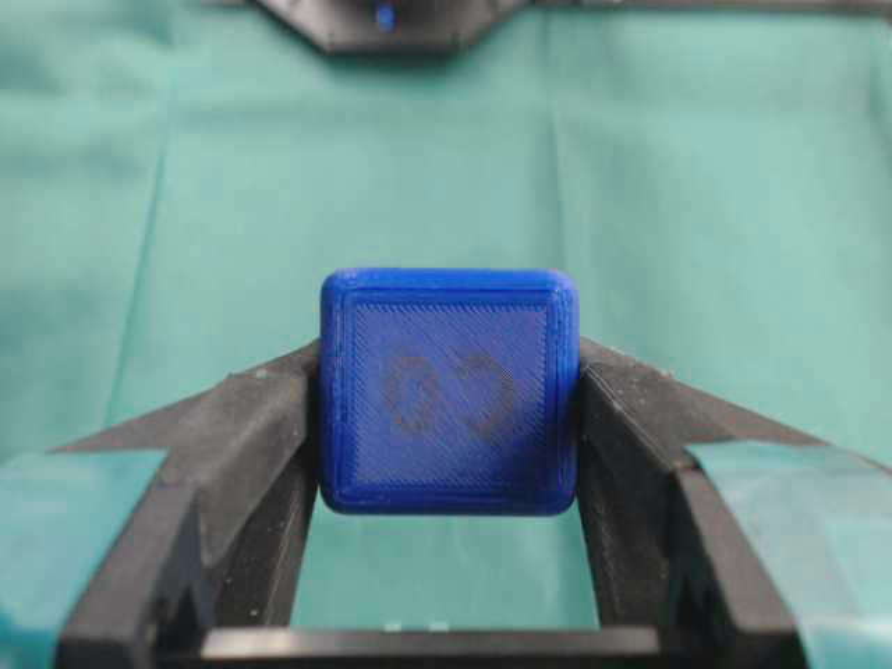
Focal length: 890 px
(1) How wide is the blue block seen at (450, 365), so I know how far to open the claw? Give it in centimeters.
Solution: about 4.1 centimeters
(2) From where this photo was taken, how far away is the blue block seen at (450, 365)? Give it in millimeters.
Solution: about 145 millimeters
